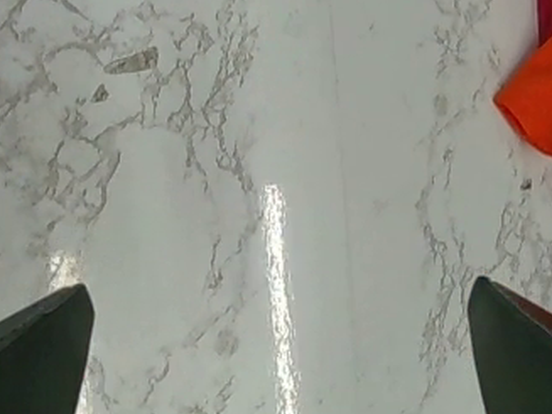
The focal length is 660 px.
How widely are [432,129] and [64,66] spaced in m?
0.22

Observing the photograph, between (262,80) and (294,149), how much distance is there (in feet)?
0.12

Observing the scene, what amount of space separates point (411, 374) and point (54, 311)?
292 millimetres

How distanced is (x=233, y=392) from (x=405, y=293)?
0.12 m

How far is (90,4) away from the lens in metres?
0.28

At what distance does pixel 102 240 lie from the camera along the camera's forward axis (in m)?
0.28

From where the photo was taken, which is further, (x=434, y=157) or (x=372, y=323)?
(x=434, y=157)

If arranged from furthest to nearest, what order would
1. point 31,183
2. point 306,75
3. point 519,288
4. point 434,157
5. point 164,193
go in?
1. point 519,288
2. point 434,157
3. point 306,75
4. point 164,193
5. point 31,183

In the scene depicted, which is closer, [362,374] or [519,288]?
[362,374]

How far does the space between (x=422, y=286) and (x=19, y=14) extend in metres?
0.26

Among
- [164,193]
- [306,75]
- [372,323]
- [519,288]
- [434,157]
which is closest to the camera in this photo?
[164,193]

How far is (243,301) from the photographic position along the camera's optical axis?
1.046ft

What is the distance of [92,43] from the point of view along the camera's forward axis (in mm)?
278

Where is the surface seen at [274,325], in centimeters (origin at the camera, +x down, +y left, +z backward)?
(5.9, 0.1, -32.8)

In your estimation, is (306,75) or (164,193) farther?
(306,75)

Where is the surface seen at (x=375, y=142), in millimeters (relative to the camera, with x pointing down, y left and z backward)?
(-35, -55, -368)

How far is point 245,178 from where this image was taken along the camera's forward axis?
32.0cm

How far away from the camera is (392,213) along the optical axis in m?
0.38

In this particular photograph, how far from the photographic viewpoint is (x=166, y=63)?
0.976 ft

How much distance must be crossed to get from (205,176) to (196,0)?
0.265 feet

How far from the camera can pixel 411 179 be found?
38.3cm

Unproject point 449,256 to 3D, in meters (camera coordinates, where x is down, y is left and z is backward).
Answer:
(0.030, -0.106, -0.402)

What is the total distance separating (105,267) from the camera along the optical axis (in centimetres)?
28.0
